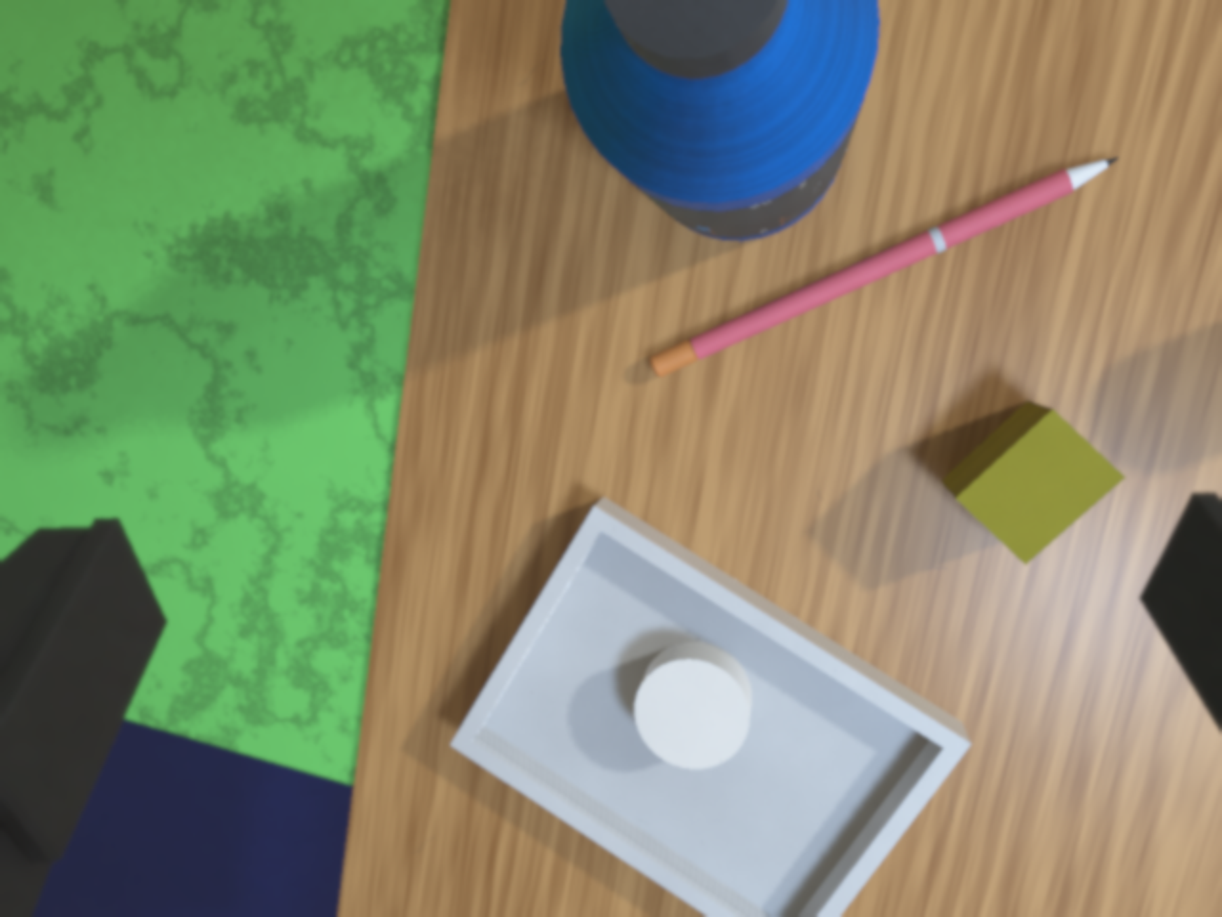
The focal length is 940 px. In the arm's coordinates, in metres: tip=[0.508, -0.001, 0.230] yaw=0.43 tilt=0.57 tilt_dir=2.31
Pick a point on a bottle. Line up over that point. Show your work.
Bottle: pixel (720, 102)
Spot straight below the gripper: (748, 387)
Error right in the picture ≈ 0.000 m
Error up in the picture ≈ 0.060 m
Picture right, in the arm's axes = (cos(yaw), sin(yaw)) = (cos(0.43), sin(0.43)) = (0.909, 0.417)
Picture up, in the arm's axes = (-sin(yaw), cos(yaw)) = (-0.417, 0.909)
Move = error right × picture right + error up × picture up = 0.000 × (0.909, 0.417) + 0.060 × (-0.417, 0.909) = (-0.025, 0.055) m
Goal = tip + move = (0.508, -0.001) + (-0.025, 0.055) = (0.483, 0.054) m
Length of the move = √((-0.025)² + 0.055²) = 0.060 m
Already lined up (within 0.02 m)? 0.060 ≥ 0.02, so no
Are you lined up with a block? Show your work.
Block: pixel (1032, 480)
Spot straight below the gripper: (748, 387)
Error right in the picture ≈ 0.078 m
Error up in the picture ≈ -0.025 m
Picture right, in the arm's axes = (cos(yaw), sin(yaw)) = (cos(0.43), sin(0.43)) = (0.909, 0.417)
Picture up, in the arm's axes = (-sin(yaw), cos(yaw)) = (-0.417, 0.909)
Move = error right × picture right + error up × picture up = 0.078 × (0.909, 0.417) + (-0.025) × (-0.417, 0.909) = (0.081, 0.010) m
Goal = tip + move = (0.508, -0.001) + (0.081, 0.010) = (0.589, 0.009) m
Length of the move = √(0.081² + 0.010²) = 0.082 m
Lined up (within 0.02 m)? 0.082 ≥ 0.02, so no
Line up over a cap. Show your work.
Cap: pixel (694, 705)
Spot straight below the gripper: (748, 387)
Error right in the picture ≈ -0.018 m
Error up in the picture ≈ -0.099 m
Picture right, in the arm's axes = (cos(yaw), sin(yaw)) = (cos(0.43), sin(0.43)) = (0.909, 0.417)
Picture up, in the arm's axes = (-sin(yaw), cos(yaw)) = (-0.417, 0.909)
Move = error right × picture right + error up × picture up = -0.018 × (0.909, 0.417) + (-0.099) × (-0.417, 0.909) = (0.025, -0.097) m
Goal = tip + move = (0.508, -0.001) + (0.025, -0.097) = (0.533, -0.098) m
Length of the move = √(0.025² + (-0.097)²) = 0.100 m
Already lined up (within 0.02 m)? 0.100 ≥ 0.02, so no
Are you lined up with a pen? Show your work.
Pen: pixel (877, 266)
Spot straight below the gripper: (748, 387)
Error right in the picture ≈ 0.037 m
Error up in the picture ≈ 0.036 m
Picture right, in the arm's axes = (cos(yaw), sin(yaw)) = (cos(0.43), sin(0.43)) = (0.909, 0.417)
Picture up, in the arm's axes = (-sin(yaw), cos(yaw)) = (-0.417, 0.909)
Move = error right × picture right + error up × picture up = 0.037 × (0.909, 0.417) + 0.036 × (-0.417, 0.909) = (0.019, 0.048) m
Goal = tip + move = (0.508, -0.001) + (0.019, 0.048) = (0.527, 0.047) m
Length of the move = √(0.019² + 0.048²) = 0.052 m
Lined up (within 0.02 m)? 0.052 ≥ 0.02, so no
